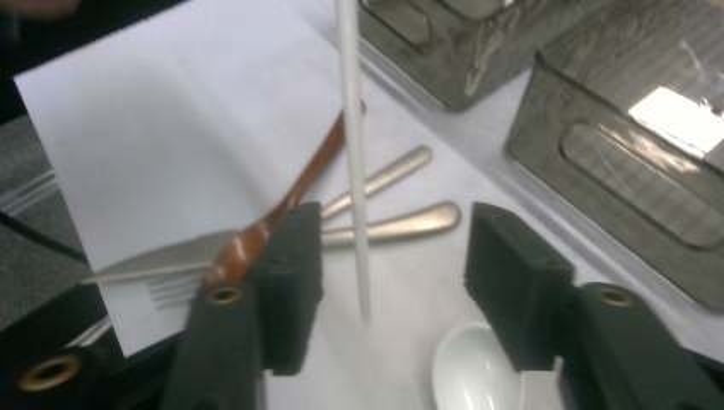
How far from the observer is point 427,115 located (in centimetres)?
27.4

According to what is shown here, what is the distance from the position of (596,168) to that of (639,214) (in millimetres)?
31

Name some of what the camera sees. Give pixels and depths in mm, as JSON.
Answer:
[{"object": "white spoon", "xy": [477, 376], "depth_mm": 183}]

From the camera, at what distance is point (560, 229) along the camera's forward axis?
22.3cm

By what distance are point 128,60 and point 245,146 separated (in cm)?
16.0

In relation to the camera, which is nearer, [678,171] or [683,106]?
[678,171]

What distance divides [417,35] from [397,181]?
0.10m

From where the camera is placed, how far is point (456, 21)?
21.3 cm

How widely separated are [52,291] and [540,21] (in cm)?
118.1

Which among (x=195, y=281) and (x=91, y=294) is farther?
(x=91, y=294)

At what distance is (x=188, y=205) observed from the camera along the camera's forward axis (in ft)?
0.83

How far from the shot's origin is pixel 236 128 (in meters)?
0.28

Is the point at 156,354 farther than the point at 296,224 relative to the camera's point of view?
No

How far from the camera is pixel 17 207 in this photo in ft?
3.46

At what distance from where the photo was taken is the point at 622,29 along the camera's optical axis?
243 mm

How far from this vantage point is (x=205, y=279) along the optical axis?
201 millimetres

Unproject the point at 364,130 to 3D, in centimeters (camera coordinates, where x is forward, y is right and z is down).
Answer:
(27.2, 0.2, -5.5)

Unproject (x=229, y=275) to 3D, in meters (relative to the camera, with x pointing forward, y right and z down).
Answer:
(0.199, -0.071, 0.038)
